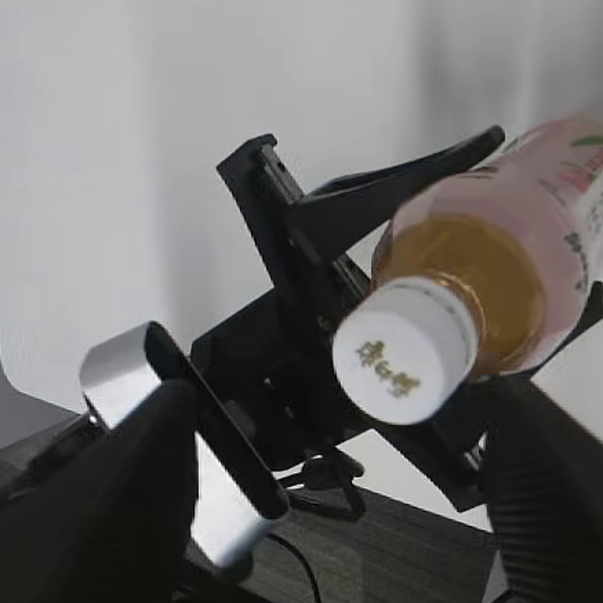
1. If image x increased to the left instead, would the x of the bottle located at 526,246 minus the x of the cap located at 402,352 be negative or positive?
Negative.
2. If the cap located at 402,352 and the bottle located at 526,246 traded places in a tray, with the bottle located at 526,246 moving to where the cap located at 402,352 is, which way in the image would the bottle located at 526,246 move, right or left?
Left.
